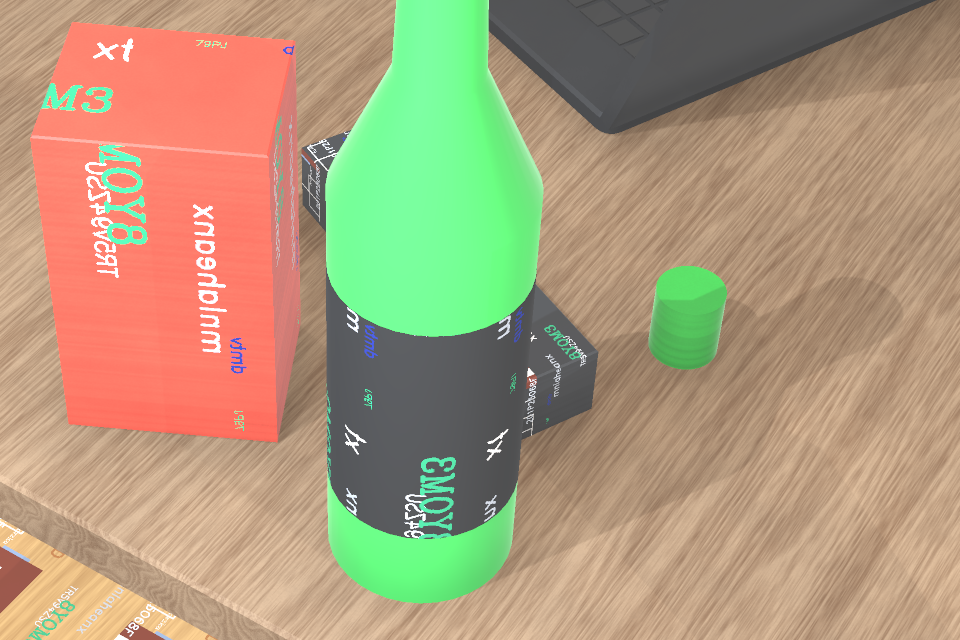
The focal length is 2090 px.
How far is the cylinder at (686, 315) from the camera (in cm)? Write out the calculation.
Real size ≈ 4.6 cm
Edges: (677, 368), (695, 267)
Apparent size = sqrt((695 - 677)^2 + (368 - 267)^2) = 103 px
Depth = focal length * real size / apparent size = 2090 * 4.6 / 103 = 93.3 cm
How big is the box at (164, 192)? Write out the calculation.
Real size ≈ 17.3 cm
Edges: (161, 30), (169, 432)
Apparent size = sqrt((169 - 161)^2 + (432 - 30)^2) = 402 px
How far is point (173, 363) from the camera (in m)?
0.859
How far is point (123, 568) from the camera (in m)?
0.856
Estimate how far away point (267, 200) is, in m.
0.793
